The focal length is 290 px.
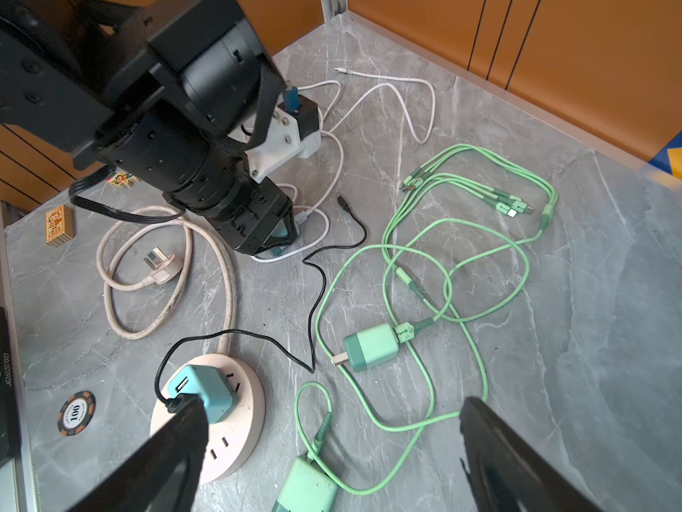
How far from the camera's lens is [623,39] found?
319 mm

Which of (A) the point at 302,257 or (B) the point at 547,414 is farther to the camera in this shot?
(A) the point at 302,257

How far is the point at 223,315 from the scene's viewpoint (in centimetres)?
33.4

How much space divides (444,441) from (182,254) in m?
0.36

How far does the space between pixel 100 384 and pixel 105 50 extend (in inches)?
12.66

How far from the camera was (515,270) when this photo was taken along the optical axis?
1.020 feet

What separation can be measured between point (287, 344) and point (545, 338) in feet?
0.84

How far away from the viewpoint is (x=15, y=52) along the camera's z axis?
0.371 ft

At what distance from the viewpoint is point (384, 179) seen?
1.261 ft

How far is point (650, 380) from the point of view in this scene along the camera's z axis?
0.26 m

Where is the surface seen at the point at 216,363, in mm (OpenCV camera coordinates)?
(-123, 98, 282)

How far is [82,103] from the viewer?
5.40 inches

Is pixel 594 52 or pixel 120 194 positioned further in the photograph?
pixel 120 194

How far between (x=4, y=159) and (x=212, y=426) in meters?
0.56

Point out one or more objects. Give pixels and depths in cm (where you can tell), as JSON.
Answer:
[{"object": "seated teal plug", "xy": [199, 390], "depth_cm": 22.6}, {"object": "mint plug", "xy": [370, 345], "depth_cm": 25.8}, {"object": "black cable", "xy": [325, 282]}]

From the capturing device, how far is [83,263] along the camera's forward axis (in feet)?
1.29

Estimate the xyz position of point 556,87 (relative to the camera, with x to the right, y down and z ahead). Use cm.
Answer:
(29.7, -21.7, 39.8)

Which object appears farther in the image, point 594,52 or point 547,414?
point 594,52
